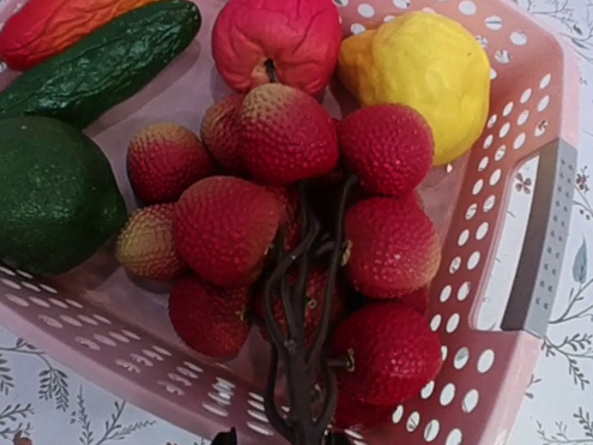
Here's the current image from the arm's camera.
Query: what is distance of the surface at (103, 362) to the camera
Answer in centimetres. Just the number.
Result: 10.2
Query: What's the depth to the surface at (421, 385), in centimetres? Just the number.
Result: 12.5
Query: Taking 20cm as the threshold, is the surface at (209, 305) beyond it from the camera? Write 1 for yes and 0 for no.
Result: 0
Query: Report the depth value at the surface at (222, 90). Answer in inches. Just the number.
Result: 8.3
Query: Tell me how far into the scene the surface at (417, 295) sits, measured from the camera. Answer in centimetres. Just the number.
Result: 14.9
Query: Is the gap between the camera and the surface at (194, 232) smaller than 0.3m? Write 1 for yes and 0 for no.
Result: 1
